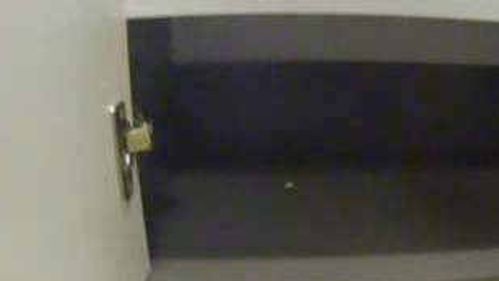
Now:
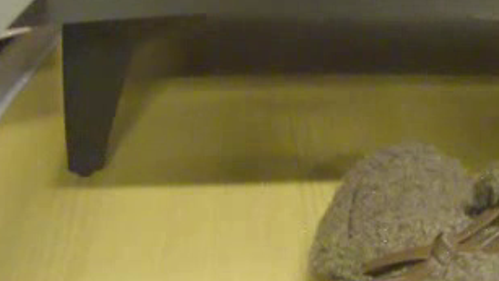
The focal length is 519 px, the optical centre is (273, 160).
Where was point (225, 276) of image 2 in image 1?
out of view
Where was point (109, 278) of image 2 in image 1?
out of view
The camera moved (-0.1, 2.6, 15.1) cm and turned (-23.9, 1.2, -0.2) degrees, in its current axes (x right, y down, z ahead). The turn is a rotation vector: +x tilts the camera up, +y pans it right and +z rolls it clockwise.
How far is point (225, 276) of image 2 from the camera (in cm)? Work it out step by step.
In image 1: out of view, so can't triangulate
Depth ≈ 24.7 cm
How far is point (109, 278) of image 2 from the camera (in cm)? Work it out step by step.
In image 1: out of view, so can't triangulate
Depth ≈ 24.7 cm
